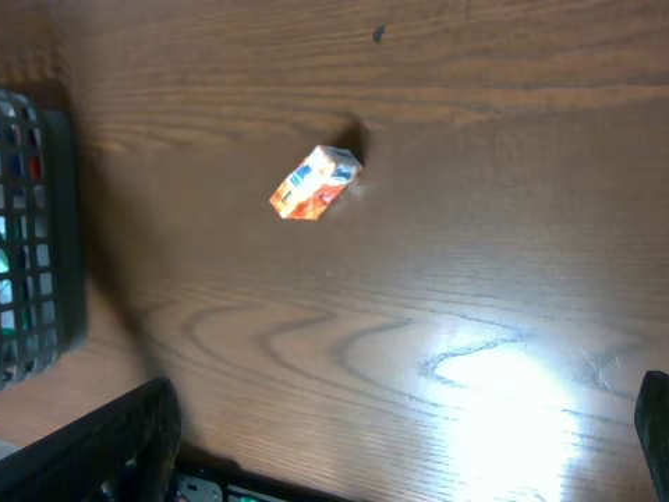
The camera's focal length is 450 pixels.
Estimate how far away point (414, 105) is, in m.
0.401
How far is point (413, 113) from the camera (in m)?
0.403
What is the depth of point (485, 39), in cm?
37.2
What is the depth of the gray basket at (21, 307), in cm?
54.9
